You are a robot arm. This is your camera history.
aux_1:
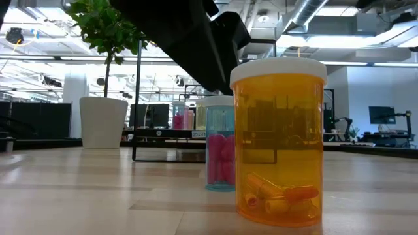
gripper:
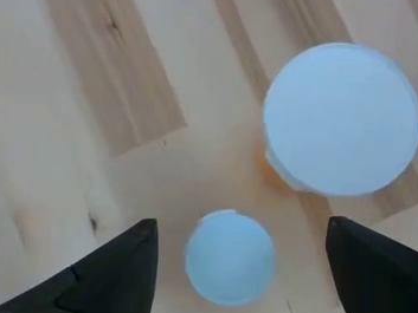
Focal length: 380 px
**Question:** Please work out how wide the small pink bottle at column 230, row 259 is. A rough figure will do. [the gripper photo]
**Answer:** The small pink bottle at column 230, row 259 is roughly 3 centimetres across.

